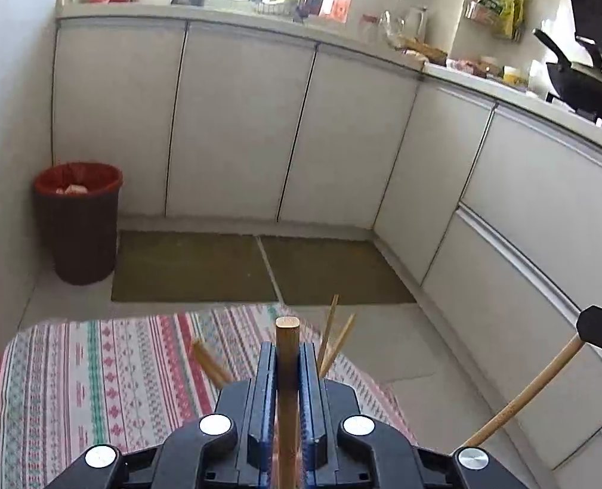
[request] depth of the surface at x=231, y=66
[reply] 100.2 centimeters.
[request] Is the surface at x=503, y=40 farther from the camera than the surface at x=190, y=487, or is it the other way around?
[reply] The surface at x=503, y=40.
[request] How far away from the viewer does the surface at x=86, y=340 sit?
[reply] 48.3 centimeters.
